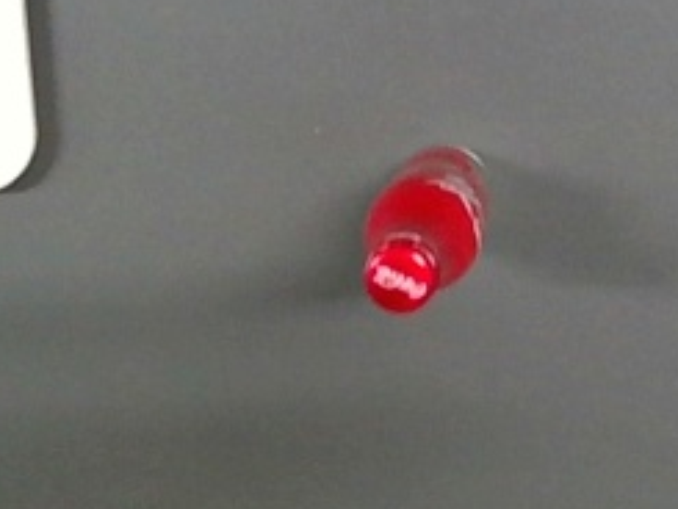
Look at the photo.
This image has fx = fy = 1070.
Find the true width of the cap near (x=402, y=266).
2.7 cm

